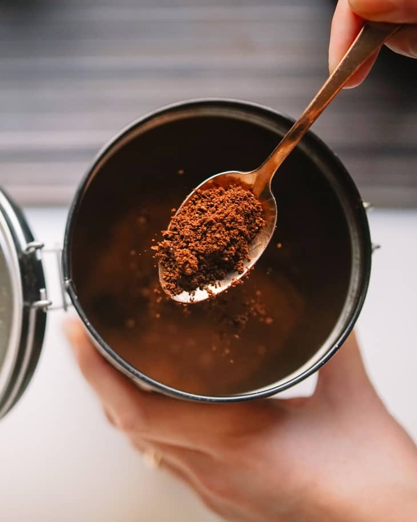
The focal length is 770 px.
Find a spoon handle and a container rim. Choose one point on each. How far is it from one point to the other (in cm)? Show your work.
Spoon handle: at (326, 94), depth ≈ 25.4 cm
Container rim: at (320, 152), depth ≈ 27.2 cm
Offset in the image plane ≈ 1.7 cm
Depth offset = 27.2 - 25.4 = 1.8 cm
Distance = √(offset in the image plane² + depth offset²) = √(1.7² + 1.8²) = 2.5 cm
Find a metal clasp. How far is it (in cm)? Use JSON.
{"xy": [43, 291], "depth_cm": 27.0}
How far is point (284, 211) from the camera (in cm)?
29.3
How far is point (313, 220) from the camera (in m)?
0.290
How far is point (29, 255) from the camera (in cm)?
26.7
